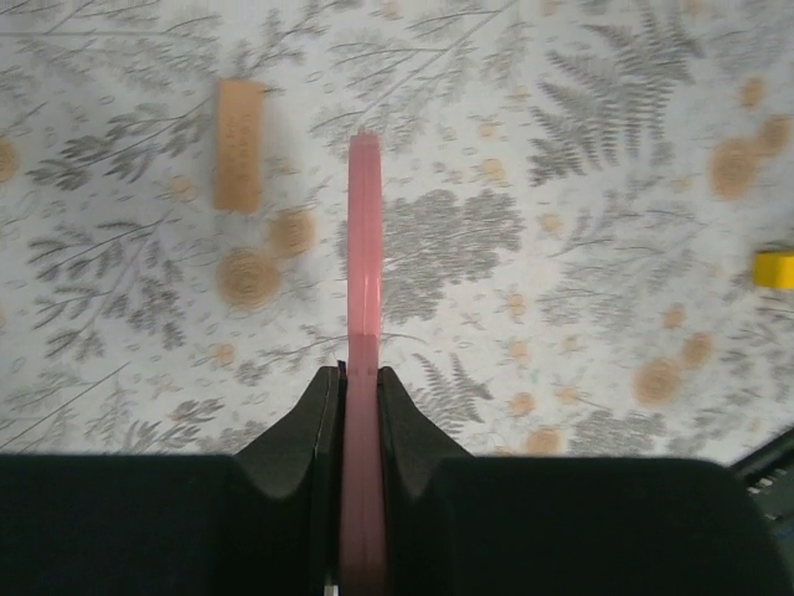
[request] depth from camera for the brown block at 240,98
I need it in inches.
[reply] about 12 in
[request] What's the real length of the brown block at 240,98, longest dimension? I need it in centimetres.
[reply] about 7 cm
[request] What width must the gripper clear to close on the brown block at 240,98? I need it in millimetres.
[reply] about 25 mm
